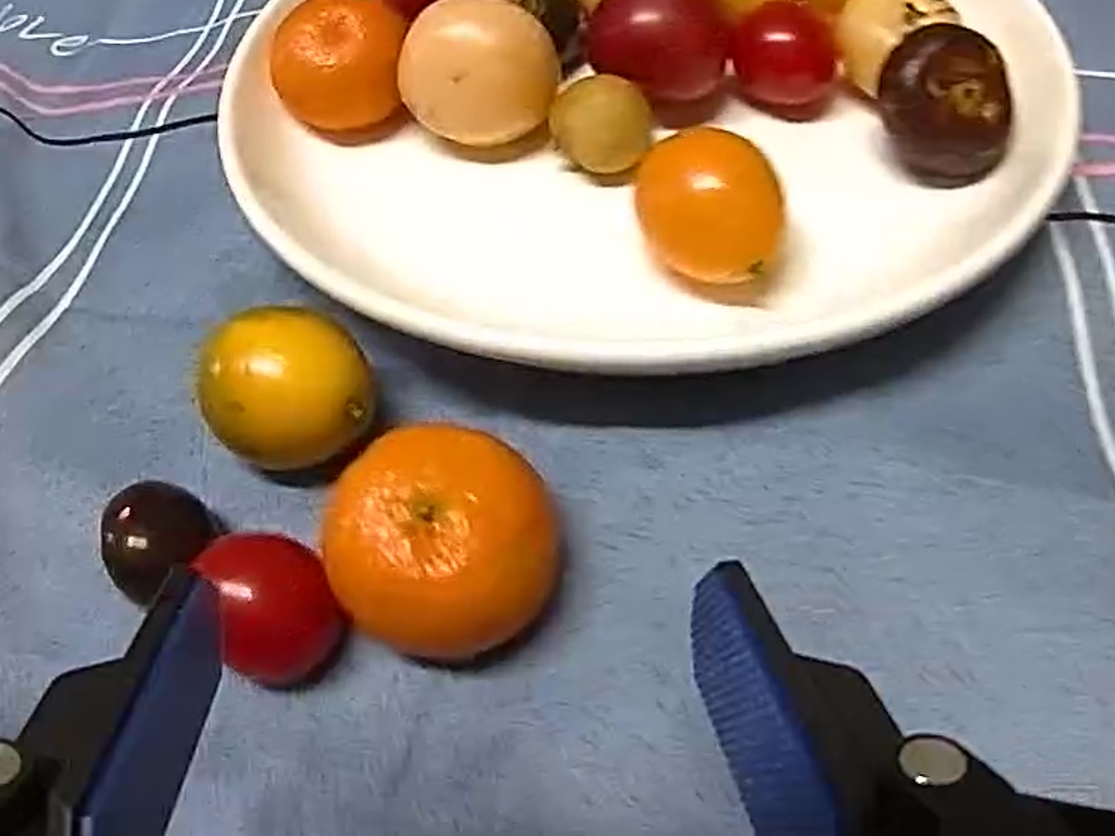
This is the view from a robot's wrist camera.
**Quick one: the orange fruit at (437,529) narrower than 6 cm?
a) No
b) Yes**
b

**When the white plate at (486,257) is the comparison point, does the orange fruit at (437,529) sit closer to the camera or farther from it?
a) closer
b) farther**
a

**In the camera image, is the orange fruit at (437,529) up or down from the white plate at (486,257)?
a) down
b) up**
a

